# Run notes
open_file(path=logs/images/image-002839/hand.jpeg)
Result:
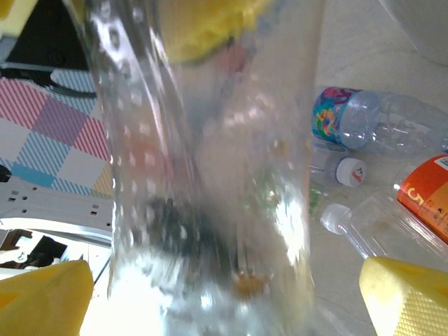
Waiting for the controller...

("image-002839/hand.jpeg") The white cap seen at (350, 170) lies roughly 26.1cm from the fingertips.
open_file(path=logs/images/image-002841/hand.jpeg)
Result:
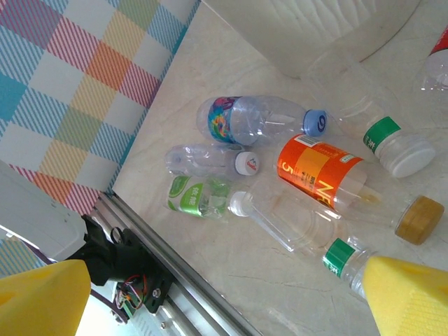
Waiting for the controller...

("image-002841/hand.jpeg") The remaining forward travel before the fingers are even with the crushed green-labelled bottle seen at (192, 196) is 26.7cm.
